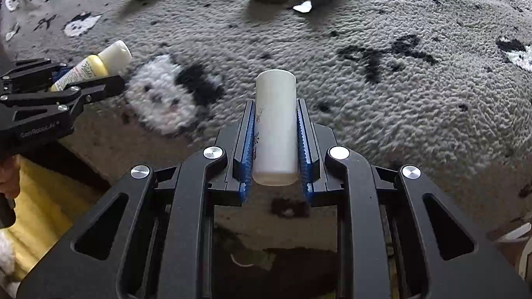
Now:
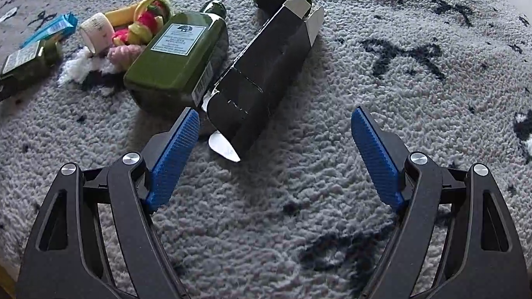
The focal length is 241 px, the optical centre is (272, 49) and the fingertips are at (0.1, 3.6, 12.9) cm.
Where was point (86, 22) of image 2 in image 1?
out of view
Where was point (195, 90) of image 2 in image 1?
out of view
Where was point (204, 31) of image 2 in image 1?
out of view
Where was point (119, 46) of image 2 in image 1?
out of view
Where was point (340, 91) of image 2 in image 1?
out of view
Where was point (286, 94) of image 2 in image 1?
out of view
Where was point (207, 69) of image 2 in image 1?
out of view
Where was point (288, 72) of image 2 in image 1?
out of view
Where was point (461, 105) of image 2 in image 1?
[450, 18]
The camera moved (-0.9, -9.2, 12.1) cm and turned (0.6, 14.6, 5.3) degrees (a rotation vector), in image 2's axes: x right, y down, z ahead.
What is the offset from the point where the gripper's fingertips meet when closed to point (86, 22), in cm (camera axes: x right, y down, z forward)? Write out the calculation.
Match in image 1: out of view, so can't triangulate
Depth by eye ~ 16.6 cm
Right of the camera ~ -16.7 cm
Down from the camera ~ -2.4 cm
From the fingertips = (right, down, depth) - fingertips = (-16.7, -2.4, 16.6) - (0.1, 3.6, 12.9) = (-16.8, -6.0, 3.7) cm
Between the fingers? no
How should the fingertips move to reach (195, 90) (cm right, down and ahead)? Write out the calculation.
Match in image 1: out of view, so can't triangulate
Depth by eye ~ 13.4 cm
Right of the camera ~ -4.5 cm
Down from the camera ~ 2.4 cm
From the fingertips = (right, down, depth) - fingertips = (-4.5, 2.4, 13.4) - (0.1, 3.6, 12.9) = (-4.6, -1.2, 0.5) cm
Between the fingers? maybe
